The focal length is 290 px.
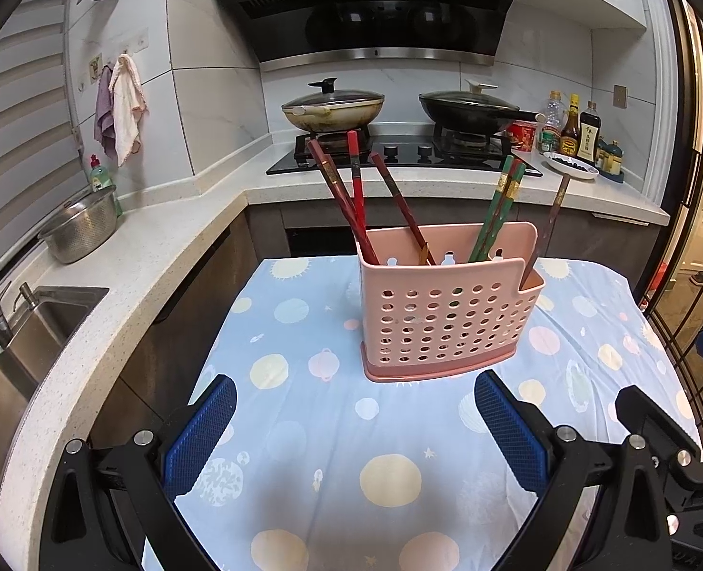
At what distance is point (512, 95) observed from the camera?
2.843ft

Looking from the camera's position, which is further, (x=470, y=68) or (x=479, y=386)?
(x=470, y=68)

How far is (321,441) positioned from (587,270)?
1.677 ft

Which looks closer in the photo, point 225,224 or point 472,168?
point 225,224

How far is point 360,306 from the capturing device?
385mm

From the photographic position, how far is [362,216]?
0.777 ft

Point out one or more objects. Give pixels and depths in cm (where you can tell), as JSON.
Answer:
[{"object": "blue planet-print cloth", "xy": [333, 455], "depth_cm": 23.6}, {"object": "pink perforated utensil holder", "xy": [440, 319], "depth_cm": 24.3}, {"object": "sink", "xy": [34, 331]}, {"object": "steel colander", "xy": [81, 223]}]

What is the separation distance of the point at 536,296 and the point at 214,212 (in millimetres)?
586

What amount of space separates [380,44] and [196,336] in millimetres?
1067

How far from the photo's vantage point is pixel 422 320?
0.244 metres

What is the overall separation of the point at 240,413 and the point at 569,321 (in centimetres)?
43.9

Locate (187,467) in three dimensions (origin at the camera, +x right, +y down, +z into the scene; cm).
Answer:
(-4.9, 5.3, 6.4)

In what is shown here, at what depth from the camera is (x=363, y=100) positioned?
700 mm

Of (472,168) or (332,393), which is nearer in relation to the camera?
(332,393)

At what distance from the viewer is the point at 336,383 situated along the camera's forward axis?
0.978 feet

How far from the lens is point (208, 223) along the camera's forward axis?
1.690 feet

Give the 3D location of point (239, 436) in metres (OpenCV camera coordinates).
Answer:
(-0.113, 0.151, 0.251)

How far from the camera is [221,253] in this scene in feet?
1.887
